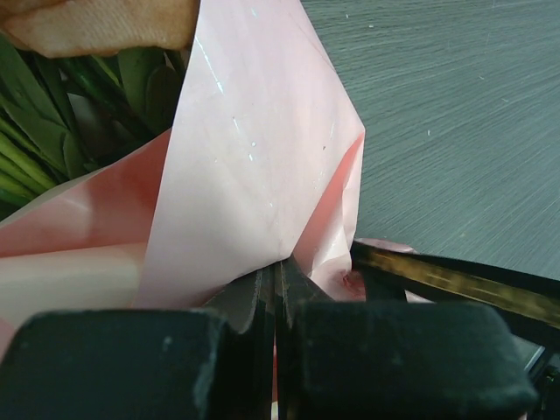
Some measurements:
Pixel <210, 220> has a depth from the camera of 0.09 meters.
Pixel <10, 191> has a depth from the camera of 0.12 meters.
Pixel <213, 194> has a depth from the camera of 0.09 meters.
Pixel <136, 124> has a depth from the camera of 0.14 meters.
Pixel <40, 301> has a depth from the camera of 0.10 meters.
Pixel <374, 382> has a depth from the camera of 0.03 meters.
